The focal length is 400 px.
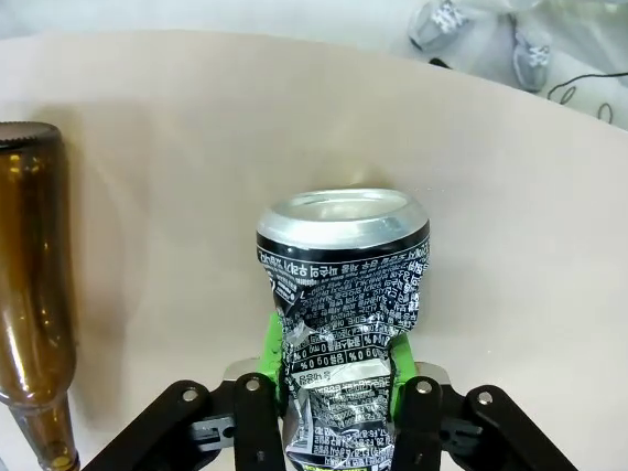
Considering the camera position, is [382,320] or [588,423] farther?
[588,423]

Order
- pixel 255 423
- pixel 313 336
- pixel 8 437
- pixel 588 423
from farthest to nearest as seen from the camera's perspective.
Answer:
1. pixel 8 437
2. pixel 588 423
3. pixel 313 336
4. pixel 255 423

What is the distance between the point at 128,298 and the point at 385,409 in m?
0.118

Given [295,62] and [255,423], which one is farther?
[295,62]

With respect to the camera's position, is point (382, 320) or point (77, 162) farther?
point (77, 162)

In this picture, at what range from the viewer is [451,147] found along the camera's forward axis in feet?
0.446

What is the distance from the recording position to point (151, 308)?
0.538ft

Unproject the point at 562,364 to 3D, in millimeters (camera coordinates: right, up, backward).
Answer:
(127, -65, -169)

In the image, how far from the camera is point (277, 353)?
120 mm

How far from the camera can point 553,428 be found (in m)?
0.186

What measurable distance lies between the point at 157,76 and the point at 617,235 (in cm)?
20.3

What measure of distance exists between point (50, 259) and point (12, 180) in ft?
0.132

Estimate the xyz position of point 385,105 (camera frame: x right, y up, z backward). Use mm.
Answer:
(25, 45, -132)

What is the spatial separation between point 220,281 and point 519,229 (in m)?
0.122

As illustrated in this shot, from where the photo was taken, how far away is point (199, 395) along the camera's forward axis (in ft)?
0.325

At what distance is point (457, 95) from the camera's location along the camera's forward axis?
0.130m

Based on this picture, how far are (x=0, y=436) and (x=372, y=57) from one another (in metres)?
0.359

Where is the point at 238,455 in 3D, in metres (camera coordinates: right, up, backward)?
(-0.017, -0.050, -0.081)

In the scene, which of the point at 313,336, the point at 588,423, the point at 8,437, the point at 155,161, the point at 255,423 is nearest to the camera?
the point at 255,423

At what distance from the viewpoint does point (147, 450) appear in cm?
7.9

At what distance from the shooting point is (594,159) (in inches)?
5.26

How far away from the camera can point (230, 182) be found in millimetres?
144

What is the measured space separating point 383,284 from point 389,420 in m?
0.046
